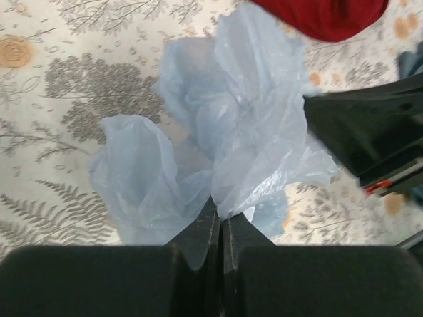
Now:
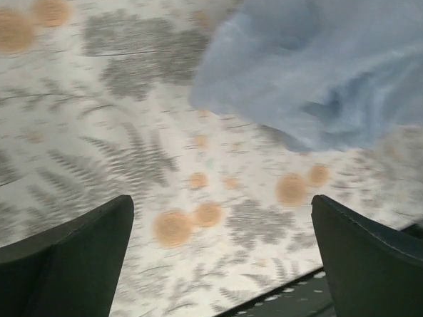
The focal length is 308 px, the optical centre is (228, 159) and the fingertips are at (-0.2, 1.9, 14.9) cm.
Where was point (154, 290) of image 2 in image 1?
out of view
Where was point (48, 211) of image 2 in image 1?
out of view
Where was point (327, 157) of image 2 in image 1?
[289, 199]
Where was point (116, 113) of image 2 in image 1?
[77, 156]
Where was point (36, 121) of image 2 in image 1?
out of view
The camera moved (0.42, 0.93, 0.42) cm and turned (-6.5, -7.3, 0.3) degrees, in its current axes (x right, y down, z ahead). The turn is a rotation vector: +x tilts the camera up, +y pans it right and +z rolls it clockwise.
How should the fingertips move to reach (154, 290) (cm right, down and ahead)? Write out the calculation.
Same point in image 1: out of view, so can't triangulate
Estimated depth ≈ 32.2 cm
Right of the camera ≈ -7.8 cm
Down from the camera ≈ 13.9 cm
From the fingertips = (right, down, depth) − fingertips = (-7.8, 13.9, 32.2) − (-0.2, 1.9, 14.9) = (-7.6, 12.0, 17.3) cm
Between the fingers? no
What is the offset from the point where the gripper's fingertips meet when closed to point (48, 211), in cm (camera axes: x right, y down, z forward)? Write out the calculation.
Same point in image 1: out of view, so can't triangulate
Estimated depth ≈ 28.6 cm
Right of the camera ≈ -16.9 cm
Down from the camera ≈ 4.9 cm
From the fingertips = (right, down, depth) − fingertips = (-16.9, 4.9, 28.6) − (-0.2, 1.9, 14.9) = (-16.7, 3.0, 13.7) cm
Between the fingers? no
